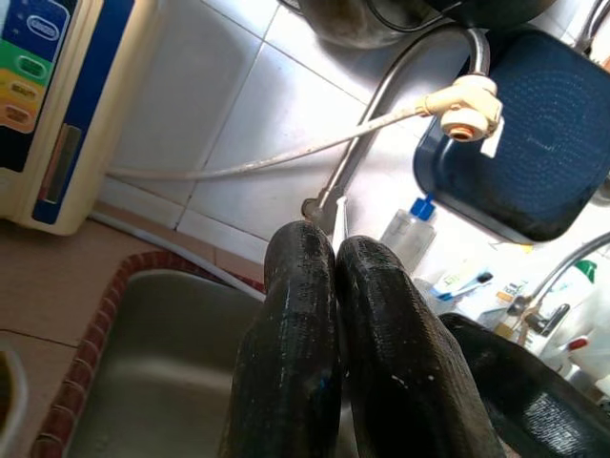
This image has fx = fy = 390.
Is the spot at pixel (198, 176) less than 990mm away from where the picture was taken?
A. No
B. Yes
B
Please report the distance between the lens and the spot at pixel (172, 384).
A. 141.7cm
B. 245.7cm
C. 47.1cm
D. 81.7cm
C
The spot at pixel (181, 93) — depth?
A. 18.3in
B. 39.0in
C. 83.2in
A
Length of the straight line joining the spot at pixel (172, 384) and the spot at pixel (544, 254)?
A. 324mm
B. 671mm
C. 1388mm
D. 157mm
B
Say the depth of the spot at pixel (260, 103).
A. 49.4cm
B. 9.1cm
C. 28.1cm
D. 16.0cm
A
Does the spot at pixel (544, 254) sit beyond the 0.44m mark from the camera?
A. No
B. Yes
B
